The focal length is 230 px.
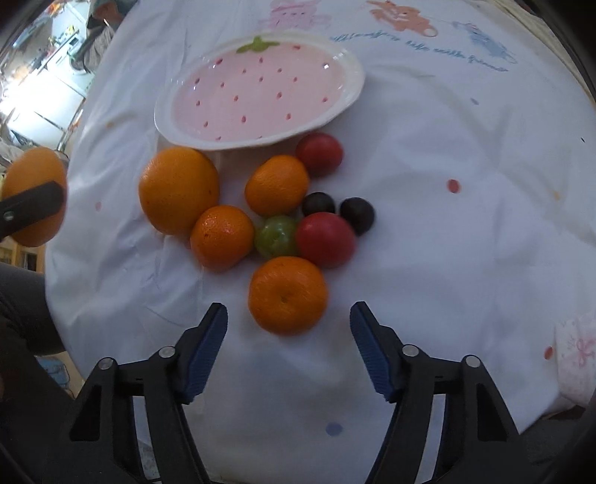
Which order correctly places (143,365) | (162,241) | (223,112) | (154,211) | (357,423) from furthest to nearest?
(223,112)
(162,241)
(154,211)
(357,423)
(143,365)

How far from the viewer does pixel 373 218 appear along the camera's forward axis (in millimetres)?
132

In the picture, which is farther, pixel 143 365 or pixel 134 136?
pixel 134 136

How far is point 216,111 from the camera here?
188mm

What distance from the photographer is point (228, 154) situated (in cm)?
17.0

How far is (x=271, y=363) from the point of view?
12.4cm

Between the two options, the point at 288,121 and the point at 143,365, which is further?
the point at 288,121

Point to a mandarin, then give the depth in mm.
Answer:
(288, 294), 109 mm

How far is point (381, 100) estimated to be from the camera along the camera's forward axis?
0.156 m

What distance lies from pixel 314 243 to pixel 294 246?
0.015 metres

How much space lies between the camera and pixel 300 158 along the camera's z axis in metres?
0.149

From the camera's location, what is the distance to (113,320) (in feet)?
0.476

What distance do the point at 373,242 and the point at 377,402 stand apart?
10.0 centimetres

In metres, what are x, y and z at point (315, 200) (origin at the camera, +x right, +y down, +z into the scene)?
(0.016, -0.029, 0.139)

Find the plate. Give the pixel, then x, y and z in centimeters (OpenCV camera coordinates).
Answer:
(346, 97), at (4.6, -11.8, 14.9)

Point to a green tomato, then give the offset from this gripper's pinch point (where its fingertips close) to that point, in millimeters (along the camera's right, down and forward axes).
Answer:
(276, 235), offset (-8, -43, 3)

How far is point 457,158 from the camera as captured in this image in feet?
0.443

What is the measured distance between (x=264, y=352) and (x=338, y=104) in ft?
0.597

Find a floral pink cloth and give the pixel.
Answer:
[576, 357]

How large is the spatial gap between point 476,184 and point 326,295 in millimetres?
143

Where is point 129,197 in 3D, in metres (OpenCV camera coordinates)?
(-0.146, -0.045, 0.170)
